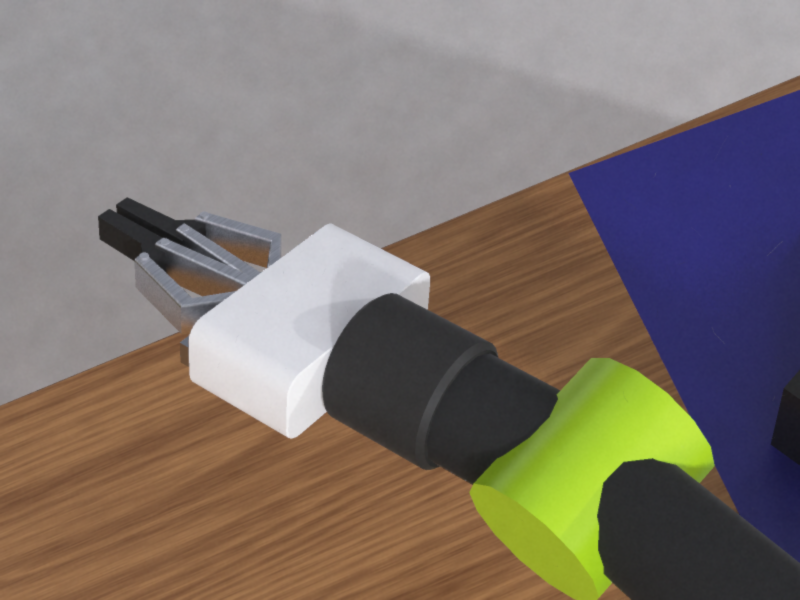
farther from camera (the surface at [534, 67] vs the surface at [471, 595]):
surface at [534, 67]
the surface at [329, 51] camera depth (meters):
2.30
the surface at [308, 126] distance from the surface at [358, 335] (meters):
1.48
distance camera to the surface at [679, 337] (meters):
1.03
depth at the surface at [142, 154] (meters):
2.24
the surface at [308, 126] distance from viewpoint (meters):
2.24
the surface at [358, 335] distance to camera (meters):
0.78
